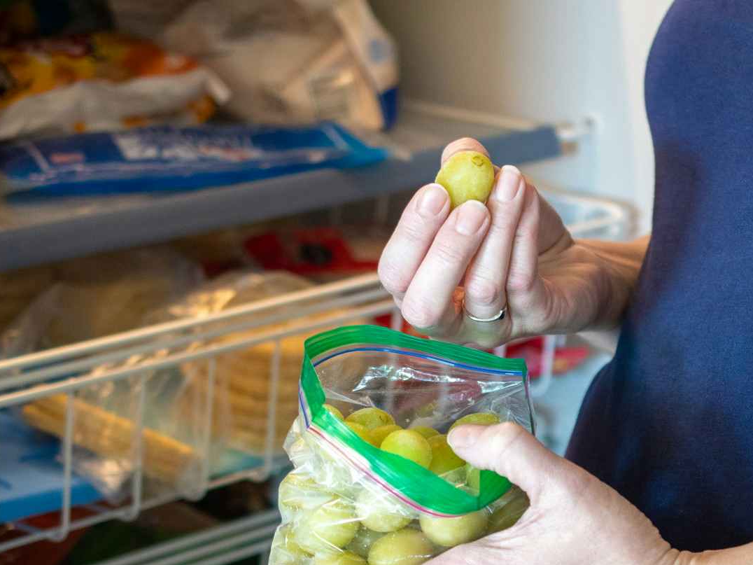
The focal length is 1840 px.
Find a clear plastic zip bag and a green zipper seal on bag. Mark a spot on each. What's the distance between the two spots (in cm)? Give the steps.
Clear plastic zip bag: pixel (386, 463), depth: about 71.7 cm
Green zipper seal on bag: pixel (391, 463), depth: about 71.7 cm
Difference across the image: about 0.2 cm
Depth difference = 71.7 - 71.7 = 0.0 cm
Straight-line distance = sqrt(difference across the image^2 + depth difference^2) = sqrt(0.2^2 + 0.0^2) = 0.2 cm
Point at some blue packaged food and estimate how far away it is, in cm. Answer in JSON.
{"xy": [171, 156], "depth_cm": 110.1}
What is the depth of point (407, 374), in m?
0.832
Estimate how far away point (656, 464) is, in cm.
86.6
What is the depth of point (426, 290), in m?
0.788
